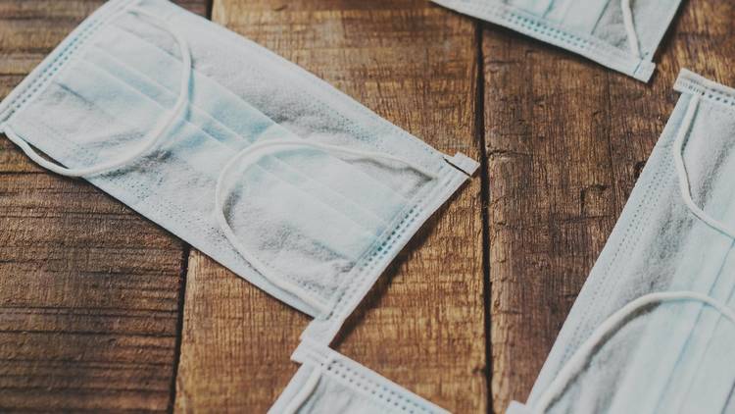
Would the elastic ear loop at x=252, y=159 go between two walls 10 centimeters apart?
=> Yes.
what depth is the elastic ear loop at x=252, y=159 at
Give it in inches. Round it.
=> Roughly 20 inches.
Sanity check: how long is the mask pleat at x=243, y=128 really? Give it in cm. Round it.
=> About 15 centimeters.
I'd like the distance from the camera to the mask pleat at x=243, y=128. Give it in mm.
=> The depth is 516 millimeters.
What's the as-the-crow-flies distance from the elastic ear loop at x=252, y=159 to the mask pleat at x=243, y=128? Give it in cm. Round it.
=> roughly 2 centimeters
